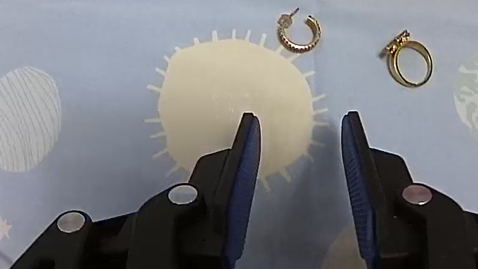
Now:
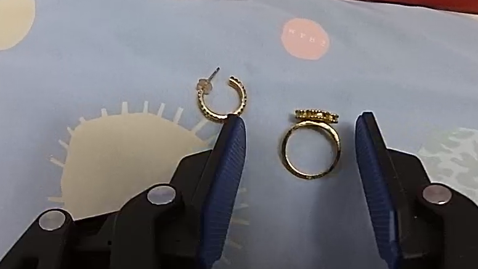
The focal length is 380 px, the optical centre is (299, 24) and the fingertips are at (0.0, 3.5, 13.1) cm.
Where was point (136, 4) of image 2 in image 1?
out of view
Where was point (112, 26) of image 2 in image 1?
out of view
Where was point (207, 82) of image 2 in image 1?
[288, 17]
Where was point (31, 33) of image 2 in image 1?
out of view
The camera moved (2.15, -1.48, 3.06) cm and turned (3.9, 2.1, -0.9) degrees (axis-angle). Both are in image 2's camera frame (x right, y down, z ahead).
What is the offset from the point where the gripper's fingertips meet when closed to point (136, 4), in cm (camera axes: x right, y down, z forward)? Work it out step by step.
Same point in image 1: out of view, so can't triangulate
Depth: about 15.1 cm
Right of the camera: about -6.9 cm
Down from the camera: about -0.9 cm
From the fingertips = (right, down, depth) - fingertips = (-6.9, -0.9, 15.1) - (0.0, 3.5, 13.1) = (-6.9, -4.4, 2.0) cm
Between the fingers? no
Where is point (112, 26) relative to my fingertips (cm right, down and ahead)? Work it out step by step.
Same point in image 1: out of view, so can't triangulate
Depth: about 14.3 cm
Right of the camera: about -7.7 cm
Down from the camera: about 0.1 cm
From the fingertips = (right, down, depth) - fingertips = (-7.7, 0.1, 14.3) - (0.0, 3.5, 13.1) = (-7.7, -3.4, 1.2) cm
Between the fingers? no
